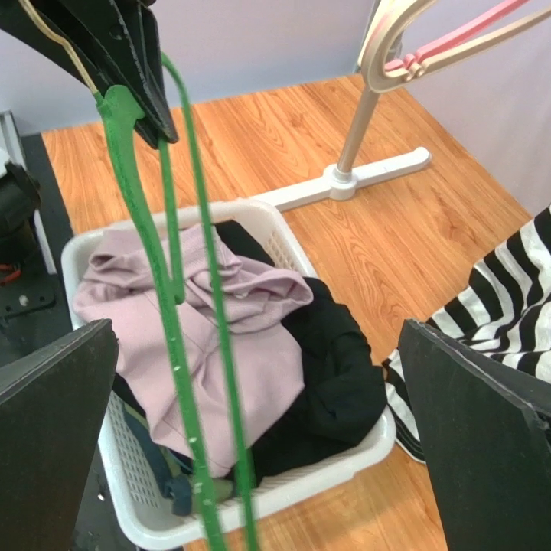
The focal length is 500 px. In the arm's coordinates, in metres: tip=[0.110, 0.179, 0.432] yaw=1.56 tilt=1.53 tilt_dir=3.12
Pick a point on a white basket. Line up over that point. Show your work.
White basket: at (159, 530)
Going straight down, the gripper lands at: (204, 549)
Offset right in the image ≈ -0.041 m
Offset up in the image ≈ 0.000 m
Image right, in the arm's axes = (cos(yaw), sin(yaw)) = (cos(1.56), sin(1.56)) = (0.011, 1.000)
Image up, in the arm's axes = (-sin(yaw), cos(yaw)) = (-1.000, 0.011)
Move = offset right × image right + offset up × image up = -0.041 × (0.011, 1.000) + 0.000 × (-1.000, 0.011) = (0.000, -0.041) m
New position = tip + move = (0.110, 0.179) + (0.000, -0.041) = (0.110, 0.138) m
Length of the move = √(0.000² + (-0.041)²) = 0.041 m
Lined up before the move (within 0.02 m)? 0.041 ≥ 0.02, so no
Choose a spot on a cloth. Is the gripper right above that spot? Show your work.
Cloth: at (268, 291)
Going straight down, the gripper lands at: (204, 549)
Offset right in the image ≈ 0.043 m
Offset up in the image ≈ 0.205 m
Image right, in the arm's axes = (cos(yaw), sin(yaw)) = (cos(1.56), sin(1.56)) = (0.011, 1.000)
Image up, in the arm's axes = (-sin(yaw), cos(yaw)) = (-1.000, 0.011)
Move = offset right × image right + offset up × image up = 0.043 × (0.011, 1.000) + 0.205 × (-1.000, 0.011) = (-0.205, 0.045) m
New position = tip + move = (0.110, 0.179) + (-0.205, 0.045) = (-0.095, 0.224) m
Length of the move = √((-0.205)² + 0.045²) = 0.210 m
Lined up (within 0.02 m)? 0.210 ≥ 0.02, so no
